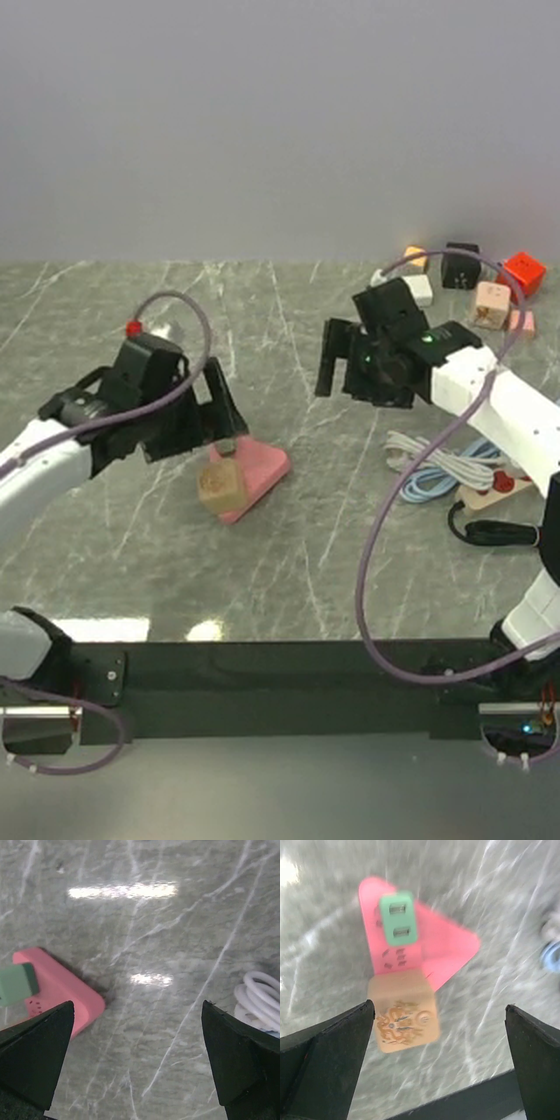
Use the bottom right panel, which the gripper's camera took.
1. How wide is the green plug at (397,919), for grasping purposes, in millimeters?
approx. 26 mm
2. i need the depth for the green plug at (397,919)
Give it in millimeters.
approx. 179 mm
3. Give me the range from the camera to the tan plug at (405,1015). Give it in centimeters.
approx. 19.2 cm
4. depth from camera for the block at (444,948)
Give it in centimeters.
approx. 24.5 cm
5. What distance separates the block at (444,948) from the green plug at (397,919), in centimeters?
approx. 7.6 cm
